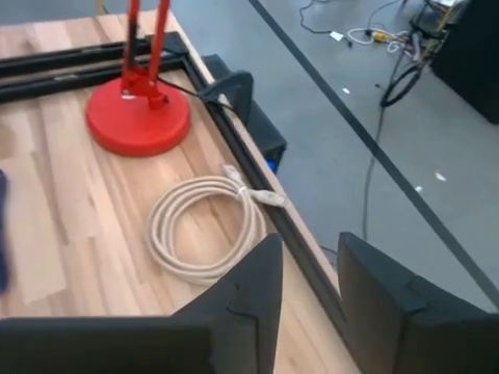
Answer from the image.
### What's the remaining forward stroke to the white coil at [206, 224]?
12.0 inches

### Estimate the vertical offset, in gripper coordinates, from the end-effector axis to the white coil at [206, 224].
down: 5.7 inches

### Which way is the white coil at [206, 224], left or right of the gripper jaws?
left

